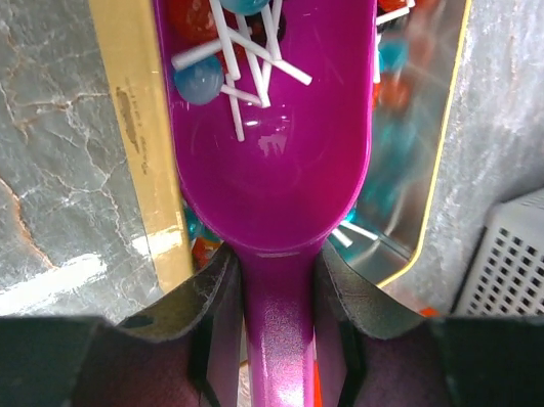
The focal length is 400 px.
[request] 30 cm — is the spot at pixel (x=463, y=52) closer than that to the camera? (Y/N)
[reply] Y
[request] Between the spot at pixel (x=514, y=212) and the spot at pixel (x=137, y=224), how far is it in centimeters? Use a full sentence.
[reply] The direct distance between the spot at pixel (x=137, y=224) and the spot at pixel (x=514, y=212) works out to 31.7 cm.
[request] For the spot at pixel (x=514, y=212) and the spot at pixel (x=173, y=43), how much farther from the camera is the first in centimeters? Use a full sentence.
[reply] The depth of the spot at pixel (x=514, y=212) exceeds that of the spot at pixel (x=173, y=43) by 22.7 cm.
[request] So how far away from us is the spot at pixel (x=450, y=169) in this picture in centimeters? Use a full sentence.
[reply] The distance between the camera and the spot at pixel (x=450, y=169) comes out to 28.2 cm.
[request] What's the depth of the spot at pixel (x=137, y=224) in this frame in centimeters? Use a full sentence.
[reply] The distance between the lens and the spot at pixel (x=137, y=224) is 16.0 cm.
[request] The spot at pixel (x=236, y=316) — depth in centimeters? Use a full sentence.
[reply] The z-distance from the camera to the spot at pixel (x=236, y=316) is 10.6 cm.
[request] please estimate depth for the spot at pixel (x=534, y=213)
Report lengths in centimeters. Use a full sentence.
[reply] Looking through the camera, the spot at pixel (x=534, y=213) is about 32.6 cm away.
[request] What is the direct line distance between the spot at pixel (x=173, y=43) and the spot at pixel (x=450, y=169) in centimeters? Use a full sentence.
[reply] The Euclidean distance from the spot at pixel (x=173, y=43) to the spot at pixel (x=450, y=169) measures 23.3 cm.
